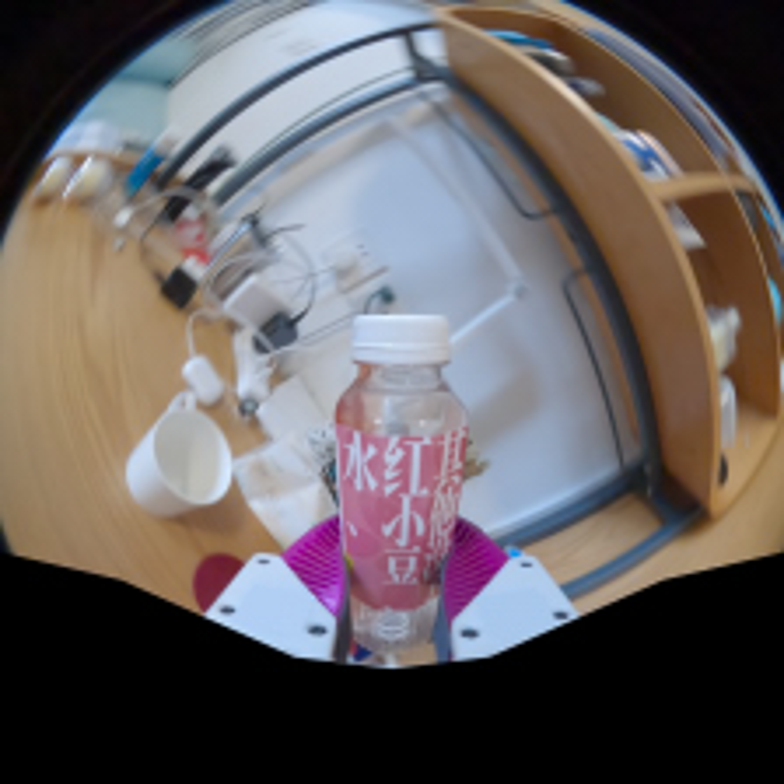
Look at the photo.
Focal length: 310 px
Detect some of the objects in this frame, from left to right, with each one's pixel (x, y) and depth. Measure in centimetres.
white mug: [183, 463]; 23.1 cm
white power adapter: [201, 376]; 30.3 cm
dark red round object: [218, 572]; 22.1 cm
white cable: [218, 260]; 34.6 cm
white power adapter: [253, 302]; 37.8 cm
black power adapter: [281, 330]; 39.1 cm

